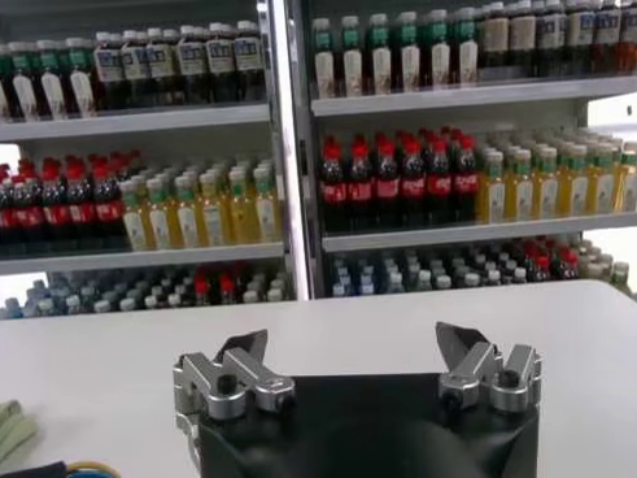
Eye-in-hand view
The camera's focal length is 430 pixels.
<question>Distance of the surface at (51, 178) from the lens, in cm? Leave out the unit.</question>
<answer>119.6</answer>
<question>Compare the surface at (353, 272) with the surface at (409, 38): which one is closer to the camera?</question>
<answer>surface at (409, 38)</answer>
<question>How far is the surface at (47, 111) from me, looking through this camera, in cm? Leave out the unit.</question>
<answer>116.7</answer>
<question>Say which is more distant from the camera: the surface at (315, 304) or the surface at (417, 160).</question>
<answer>surface at (417, 160)</answer>
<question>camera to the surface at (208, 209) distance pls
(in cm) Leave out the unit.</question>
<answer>117.7</answer>
